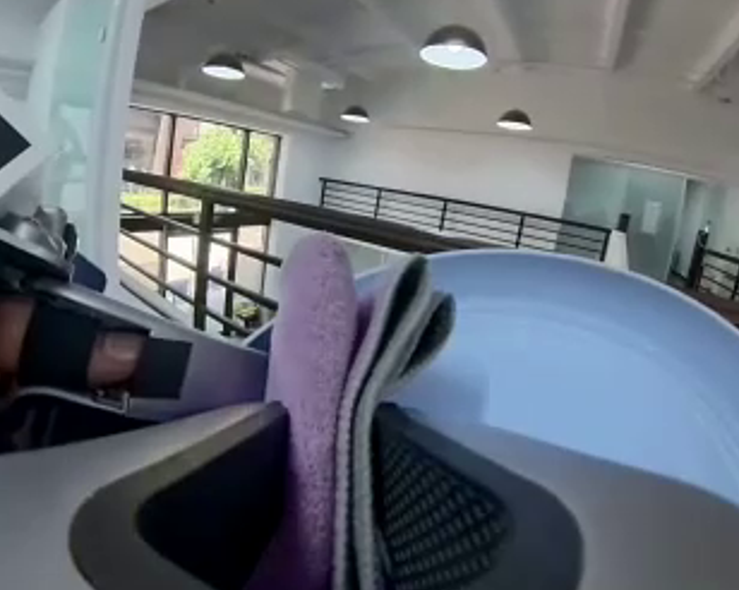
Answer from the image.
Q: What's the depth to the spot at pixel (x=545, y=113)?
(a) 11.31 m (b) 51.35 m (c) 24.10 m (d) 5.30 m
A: (d)
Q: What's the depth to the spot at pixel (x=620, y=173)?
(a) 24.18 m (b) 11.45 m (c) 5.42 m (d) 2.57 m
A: (c)
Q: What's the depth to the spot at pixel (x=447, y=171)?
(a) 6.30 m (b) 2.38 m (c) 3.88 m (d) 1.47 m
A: (a)
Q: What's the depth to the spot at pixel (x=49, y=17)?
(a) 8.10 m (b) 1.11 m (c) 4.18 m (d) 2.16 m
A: (b)
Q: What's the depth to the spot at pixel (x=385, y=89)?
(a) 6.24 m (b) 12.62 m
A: (a)
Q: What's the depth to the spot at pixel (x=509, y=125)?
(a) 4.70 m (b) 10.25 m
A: (a)
